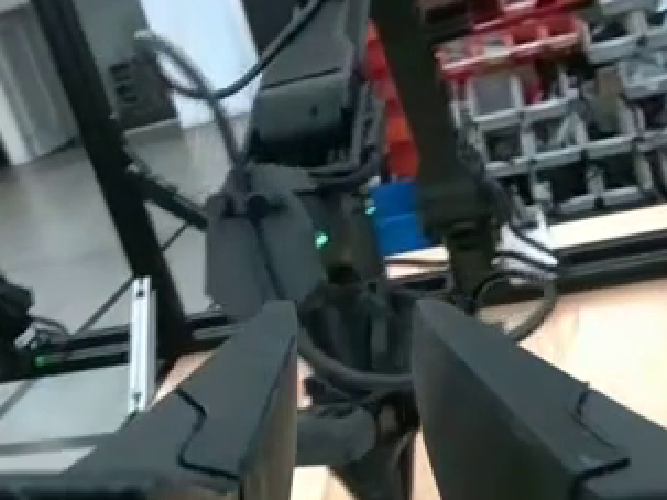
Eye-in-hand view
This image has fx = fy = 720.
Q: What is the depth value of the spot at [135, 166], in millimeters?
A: 794 millimeters
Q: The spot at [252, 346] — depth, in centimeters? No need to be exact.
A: 9 centimeters
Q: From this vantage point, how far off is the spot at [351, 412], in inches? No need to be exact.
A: 14 inches
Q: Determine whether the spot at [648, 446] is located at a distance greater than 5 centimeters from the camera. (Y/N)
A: Y
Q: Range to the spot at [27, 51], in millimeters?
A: 4793 millimeters
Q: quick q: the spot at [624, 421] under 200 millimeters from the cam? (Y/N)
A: Y
